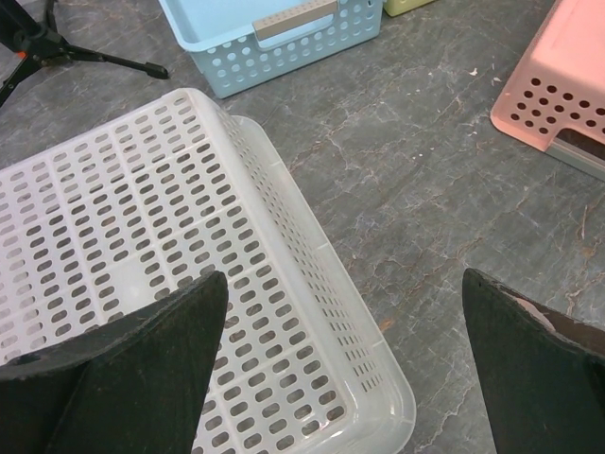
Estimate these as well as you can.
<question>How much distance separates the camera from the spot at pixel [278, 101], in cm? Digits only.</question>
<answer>43.4</answer>
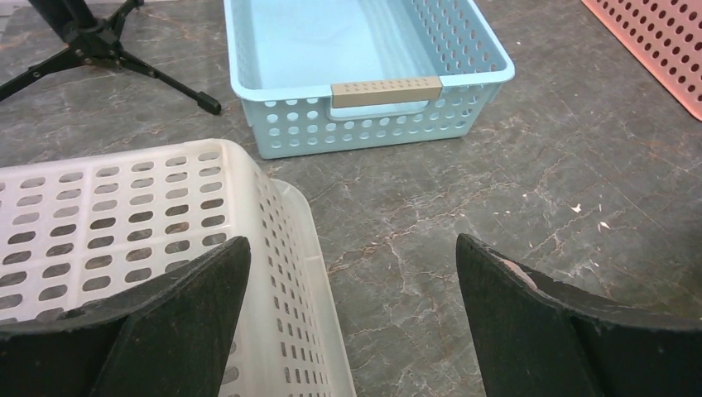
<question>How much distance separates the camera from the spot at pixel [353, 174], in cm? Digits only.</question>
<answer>30.7</answer>
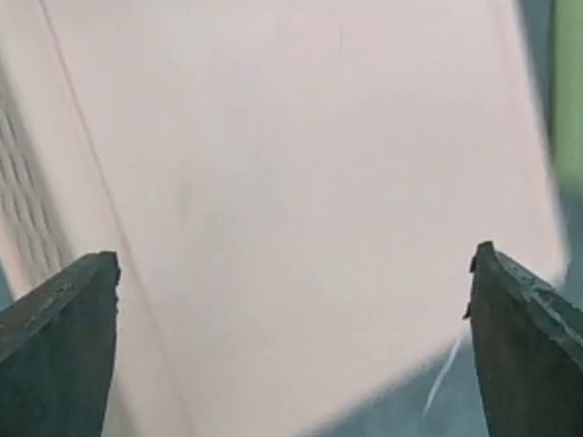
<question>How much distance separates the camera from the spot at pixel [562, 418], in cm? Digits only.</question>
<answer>9.7</answer>
